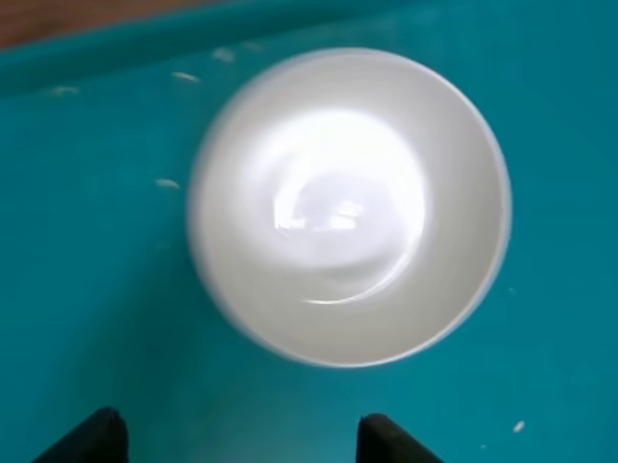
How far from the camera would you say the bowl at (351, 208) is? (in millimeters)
218 millimeters.
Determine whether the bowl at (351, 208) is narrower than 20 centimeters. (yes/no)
Yes.
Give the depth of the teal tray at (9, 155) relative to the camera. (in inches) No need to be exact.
9 inches.
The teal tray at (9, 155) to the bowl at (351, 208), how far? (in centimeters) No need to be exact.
15 centimeters.
